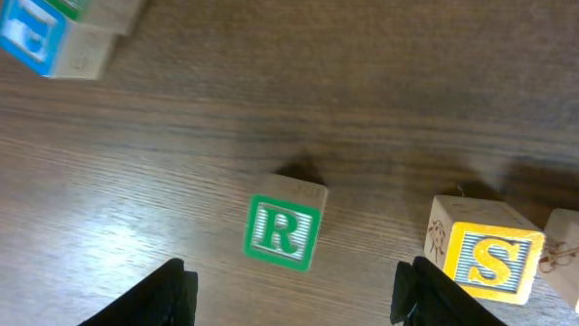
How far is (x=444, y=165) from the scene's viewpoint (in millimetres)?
143

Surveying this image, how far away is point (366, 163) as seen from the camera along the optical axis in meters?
0.15

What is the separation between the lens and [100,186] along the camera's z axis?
181 millimetres

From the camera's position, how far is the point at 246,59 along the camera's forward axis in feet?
0.48

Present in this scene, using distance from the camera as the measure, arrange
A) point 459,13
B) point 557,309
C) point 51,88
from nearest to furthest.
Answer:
point 459,13
point 557,309
point 51,88

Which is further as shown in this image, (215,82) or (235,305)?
(235,305)

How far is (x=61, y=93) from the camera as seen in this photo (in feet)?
0.56

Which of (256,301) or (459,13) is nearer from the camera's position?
(459,13)

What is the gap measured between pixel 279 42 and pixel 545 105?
0.11 metres

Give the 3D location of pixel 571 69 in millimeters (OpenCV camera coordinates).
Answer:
(109, -36, 125)

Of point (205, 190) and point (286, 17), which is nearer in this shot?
point (286, 17)

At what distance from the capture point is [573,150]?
0.13m

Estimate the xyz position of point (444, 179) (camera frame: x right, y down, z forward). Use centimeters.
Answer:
(7.0, 0.7, 14.4)

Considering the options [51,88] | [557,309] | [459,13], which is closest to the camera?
[459,13]

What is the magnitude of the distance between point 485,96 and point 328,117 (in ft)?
0.21

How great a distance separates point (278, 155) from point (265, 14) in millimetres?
65

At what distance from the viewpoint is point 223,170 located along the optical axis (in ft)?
0.54

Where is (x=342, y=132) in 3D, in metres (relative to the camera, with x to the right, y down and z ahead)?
(0.024, -0.014, 0.147)

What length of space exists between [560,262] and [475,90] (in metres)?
0.08

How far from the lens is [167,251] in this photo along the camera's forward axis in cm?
18.3

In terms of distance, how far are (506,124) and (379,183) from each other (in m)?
0.06

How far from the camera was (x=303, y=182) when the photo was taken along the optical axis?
154 millimetres
